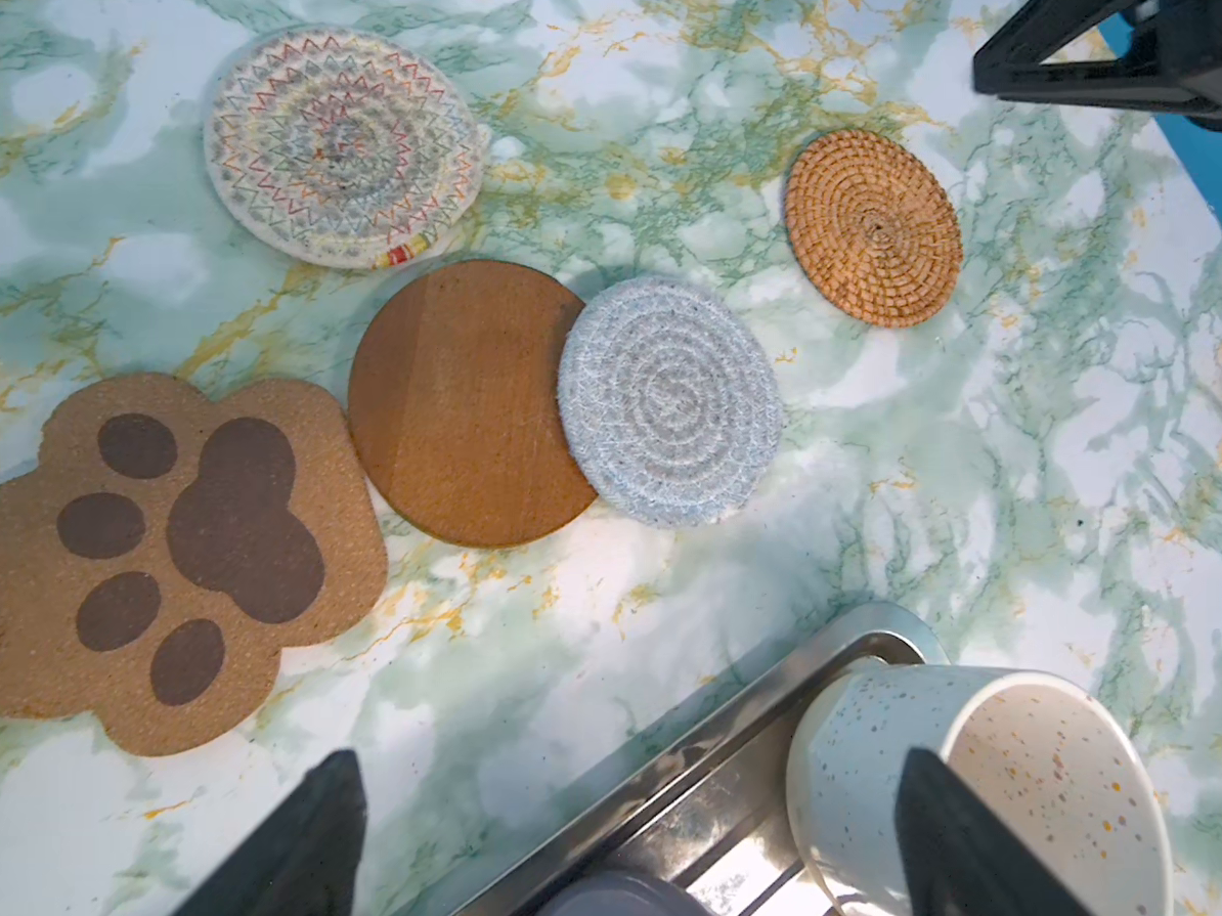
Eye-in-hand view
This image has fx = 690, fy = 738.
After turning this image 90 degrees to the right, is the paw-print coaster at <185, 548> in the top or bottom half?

Top

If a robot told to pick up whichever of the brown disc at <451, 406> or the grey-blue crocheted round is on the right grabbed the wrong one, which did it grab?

The brown disc

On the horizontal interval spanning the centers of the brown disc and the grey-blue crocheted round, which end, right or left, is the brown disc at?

Left

